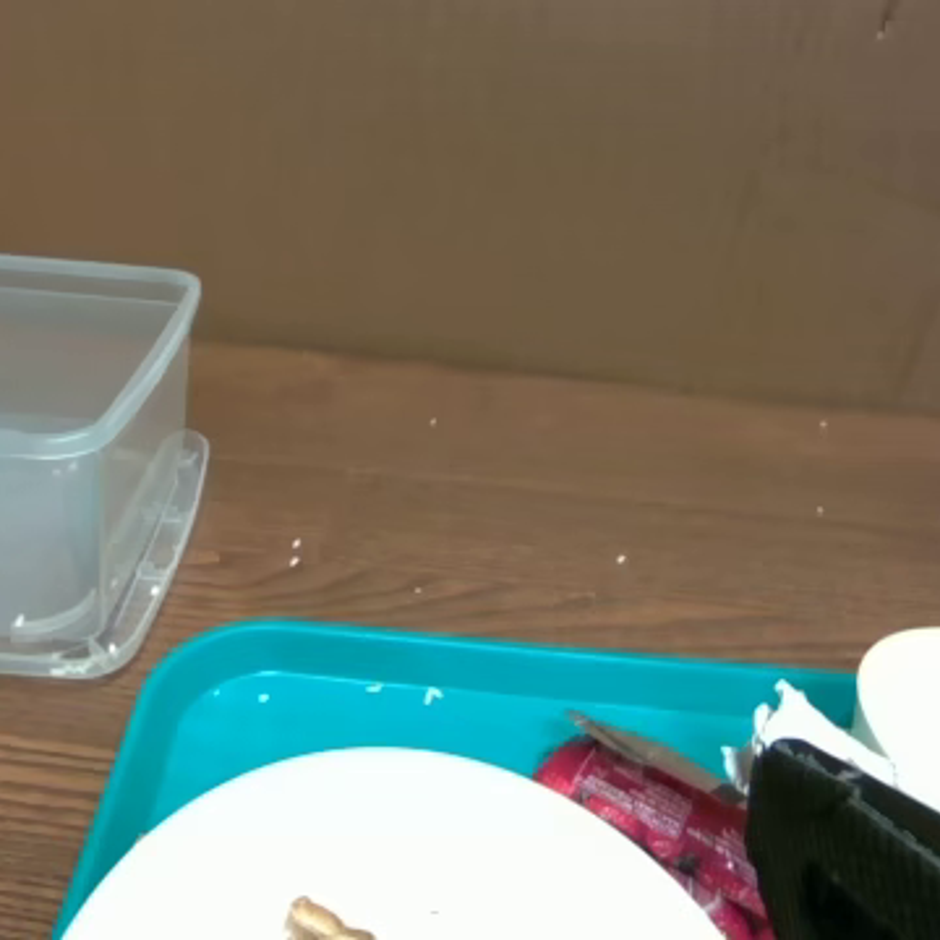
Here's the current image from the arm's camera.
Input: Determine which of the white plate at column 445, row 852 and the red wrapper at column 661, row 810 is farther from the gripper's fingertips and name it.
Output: red wrapper
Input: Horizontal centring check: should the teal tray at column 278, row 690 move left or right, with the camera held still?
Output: right
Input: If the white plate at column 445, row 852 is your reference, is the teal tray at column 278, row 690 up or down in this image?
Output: up
